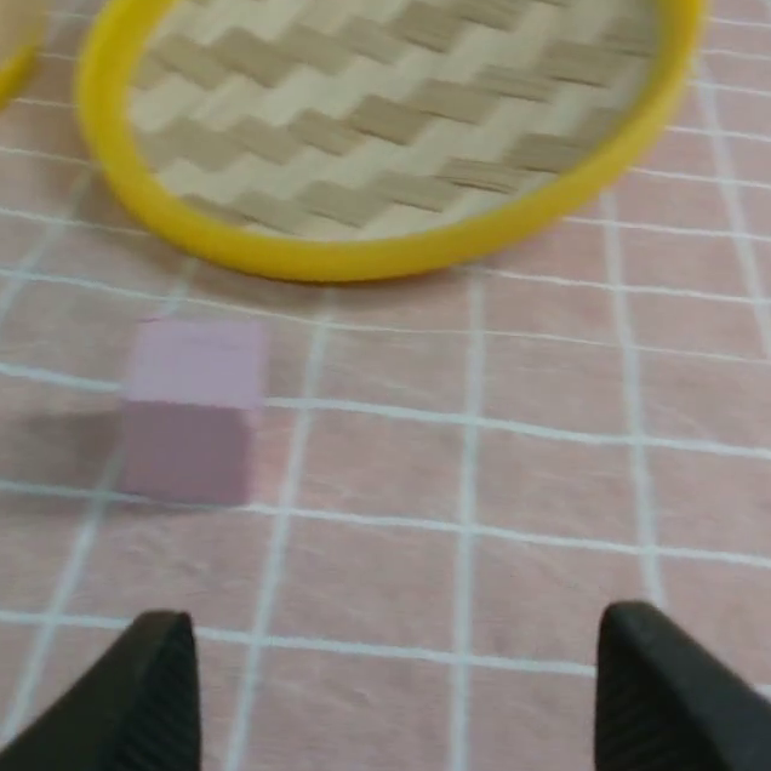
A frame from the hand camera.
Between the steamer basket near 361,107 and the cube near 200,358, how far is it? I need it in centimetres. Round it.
about 18cm
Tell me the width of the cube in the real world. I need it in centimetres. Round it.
about 3cm
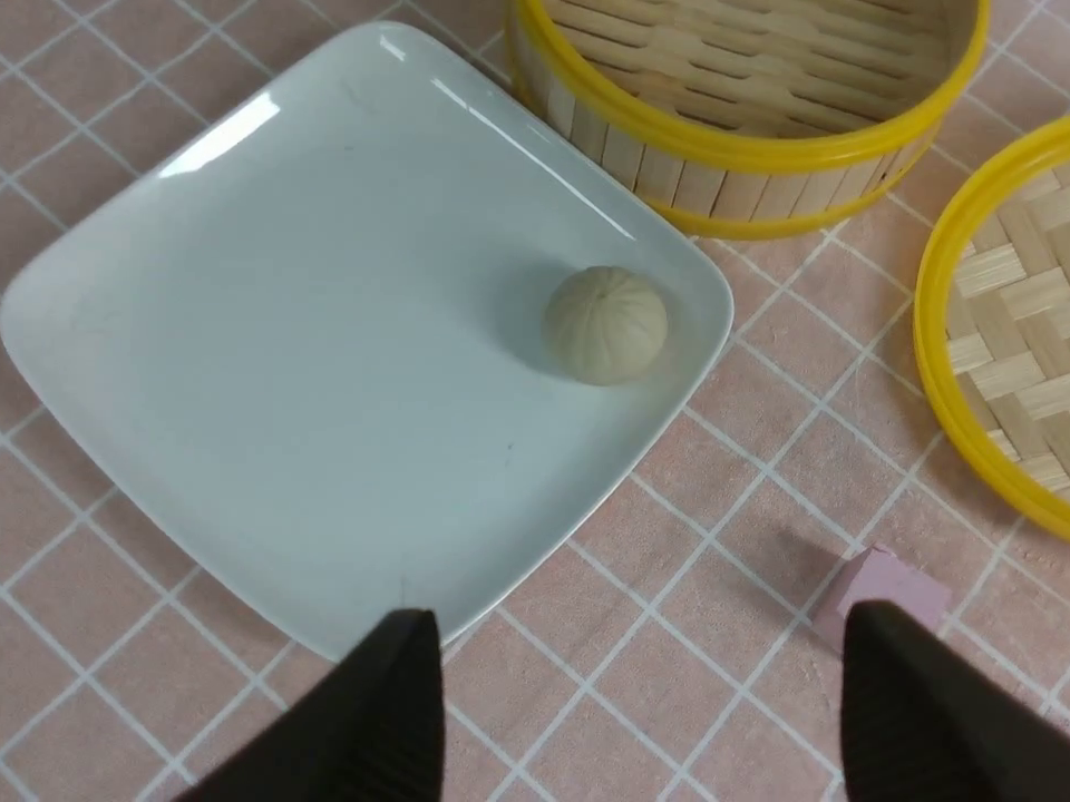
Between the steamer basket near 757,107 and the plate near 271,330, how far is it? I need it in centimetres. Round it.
about 25cm
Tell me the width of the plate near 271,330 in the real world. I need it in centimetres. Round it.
about 24cm
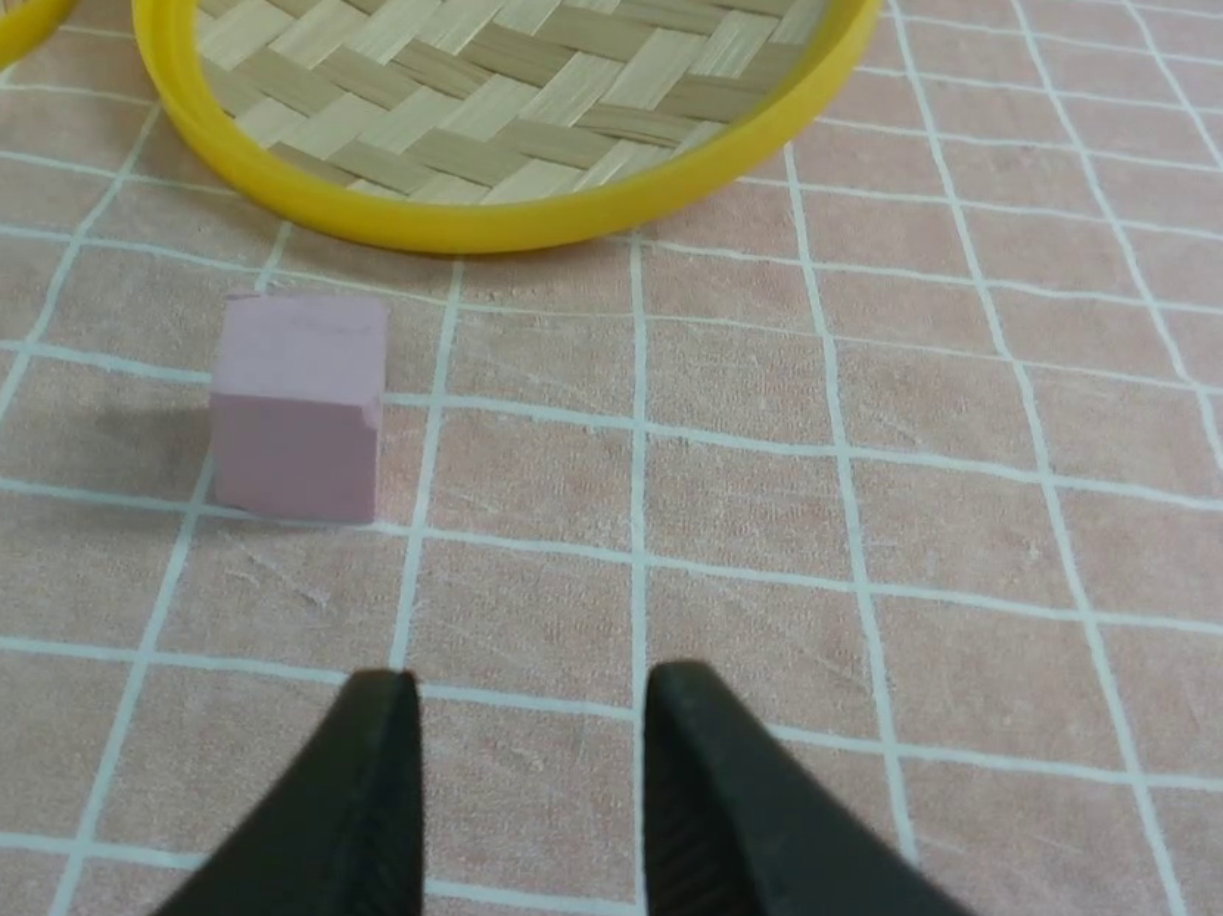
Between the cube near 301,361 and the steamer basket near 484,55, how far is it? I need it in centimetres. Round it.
about 18cm
